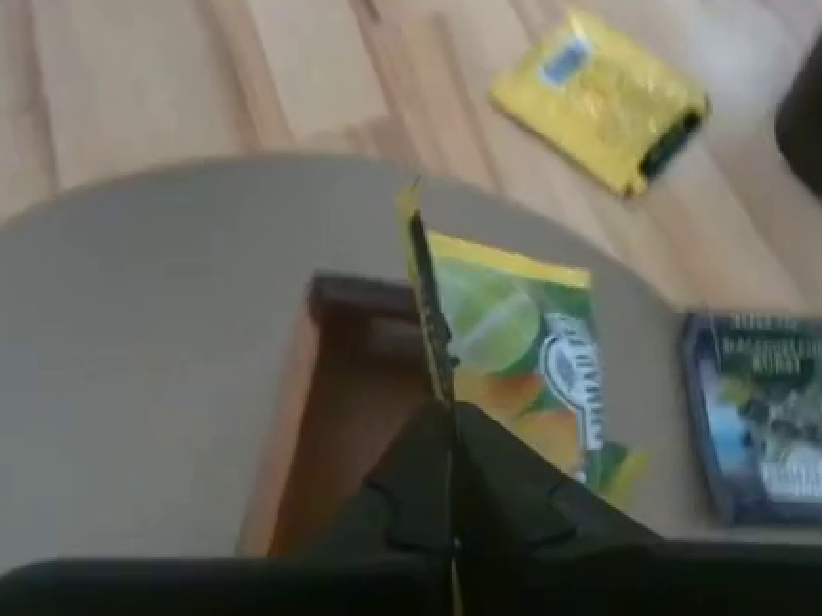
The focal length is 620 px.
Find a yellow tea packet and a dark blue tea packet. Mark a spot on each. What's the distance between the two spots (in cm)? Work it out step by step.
Yellow tea packet: at (590, 90), depth ≈ 25.5 cm
Dark blue tea packet: at (794, 452), depth ≈ 20.1 cm
Difference in the image plane ≈ 14.7 cm
Depth difference = 25.5 - 20.1 = 5.4 cm
Straight-line distance = √(difference in the image plane² + depth difference²) = √(14.7² + 5.4²) = 15.7 cm
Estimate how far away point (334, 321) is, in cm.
17.2
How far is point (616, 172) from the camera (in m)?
0.244
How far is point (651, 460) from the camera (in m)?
0.206
